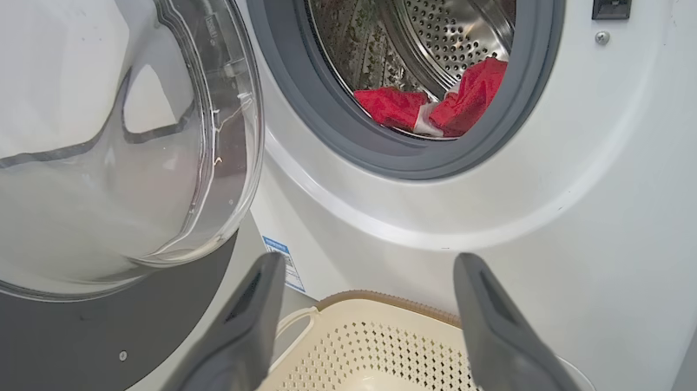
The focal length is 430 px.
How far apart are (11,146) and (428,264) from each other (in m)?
0.368

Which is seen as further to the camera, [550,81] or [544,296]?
[544,296]

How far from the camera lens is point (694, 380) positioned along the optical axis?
0.476 m

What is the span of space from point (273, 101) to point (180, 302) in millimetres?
262

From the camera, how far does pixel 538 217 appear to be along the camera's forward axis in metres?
0.346

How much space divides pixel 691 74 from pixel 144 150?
331mm

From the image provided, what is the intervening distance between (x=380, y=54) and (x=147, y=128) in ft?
1.424

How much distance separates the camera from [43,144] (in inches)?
8.94

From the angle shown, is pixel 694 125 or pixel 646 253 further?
pixel 646 253

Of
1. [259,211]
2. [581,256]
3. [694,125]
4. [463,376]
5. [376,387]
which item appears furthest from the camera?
[259,211]

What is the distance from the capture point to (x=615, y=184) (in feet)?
0.943

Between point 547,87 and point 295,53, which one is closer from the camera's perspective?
point 547,87

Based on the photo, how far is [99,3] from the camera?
0.249 metres

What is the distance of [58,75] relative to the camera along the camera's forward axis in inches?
9.13

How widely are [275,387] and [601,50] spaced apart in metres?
0.446

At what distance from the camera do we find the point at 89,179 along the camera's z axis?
248mm

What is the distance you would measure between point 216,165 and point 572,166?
0.882 feet

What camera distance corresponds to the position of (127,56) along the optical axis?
0.264 metres

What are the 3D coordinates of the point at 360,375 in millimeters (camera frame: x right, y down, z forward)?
(16, 242, 568)

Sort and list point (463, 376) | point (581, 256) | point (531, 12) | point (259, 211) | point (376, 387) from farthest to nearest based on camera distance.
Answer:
point (259, 211) → point (376, 387) → point (463, 376) → point (581, 256) → point (531, 12)

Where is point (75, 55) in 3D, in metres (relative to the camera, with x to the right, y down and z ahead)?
(-0.154, -0.079, 0.239)

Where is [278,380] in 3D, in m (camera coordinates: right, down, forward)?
(-0.080, 0.210, 0.481)

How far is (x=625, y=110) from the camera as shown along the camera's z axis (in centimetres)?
26.8
